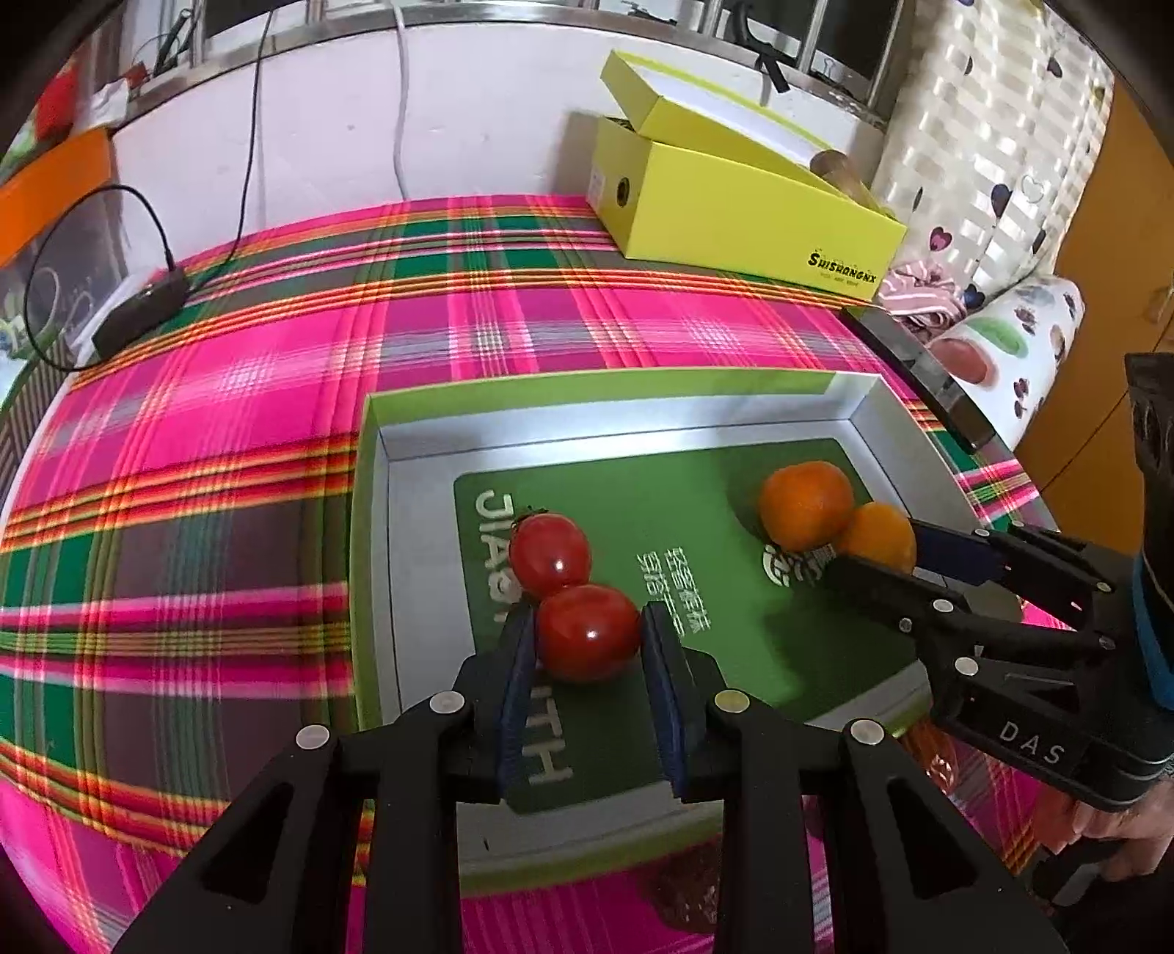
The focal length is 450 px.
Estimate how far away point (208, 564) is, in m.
0.128
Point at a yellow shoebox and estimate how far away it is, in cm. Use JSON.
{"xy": [706, 180], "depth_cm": 25.5}
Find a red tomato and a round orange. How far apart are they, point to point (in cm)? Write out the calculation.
Red tomato: pixel (588, 627), depth ≈ 11.1 cm
Round orange: pixel (805, 501), depth ≈ 14.9 cm
Gap in the image plane ≈ 8.4 cm
Depth gap = 14.9 - 11.1 = 3.8 cm
Distance = sqrt(gap in the image plane^2 + depth gap^2) = sqrt(8.4^2 + 3.8^2) = 9.2 cm
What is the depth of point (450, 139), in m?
0.346
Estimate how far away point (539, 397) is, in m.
0.161
